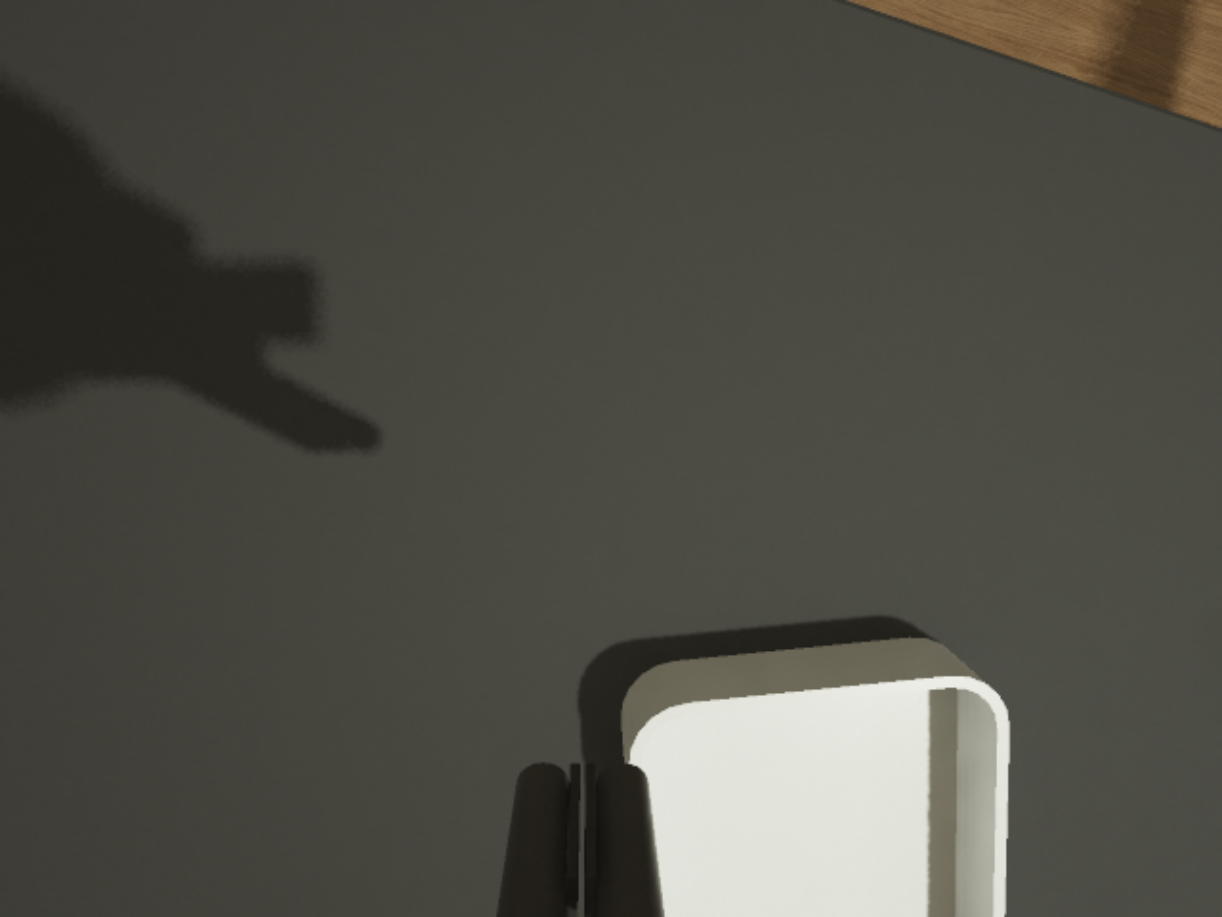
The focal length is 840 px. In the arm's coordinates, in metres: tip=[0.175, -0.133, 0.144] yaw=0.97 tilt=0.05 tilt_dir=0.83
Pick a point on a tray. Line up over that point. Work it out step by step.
Tray: pixel (825, 782)
Going straight down, the gripper lands at: (567, 560)
Gap right in the picture ≈ 0.088 m
Gap up in the picture ≈ -0.078 m
Picture right, in the arm's axes = (cos(yaw), sin(yaw)) = (cos(0.97), sin(0.97)) = (0.565, 0.825)
Picture up, in the arm's axes = (-sin(yaw), cos(yaw)) = (-0.825, 0.565)
Move = gap right * picture right + gap up * picture up = 0.088 * (0.565, 0.825) + (-0.078) * (-0.825, 0.565) = (0.114, 0.029) m
Goal = tip + move = (0.175, -0.133) + (0.114, 0.029) = (0.289, -0.104) m
Length of the move = sqrt(0.114^2 + 0.029^2) = 0.118 m
Lined up before the move (within 0.02 m)? 0.118 >= 0.02, so no
